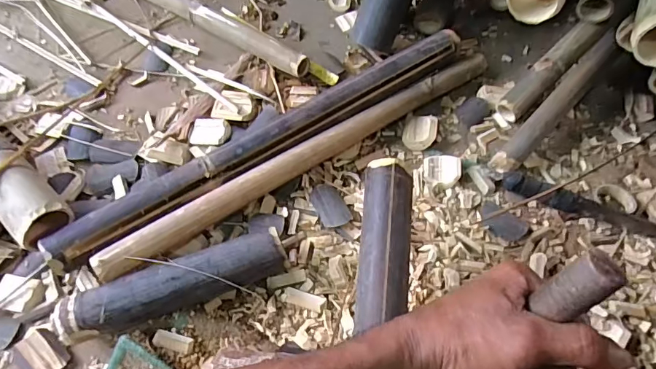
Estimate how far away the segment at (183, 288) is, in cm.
53.6
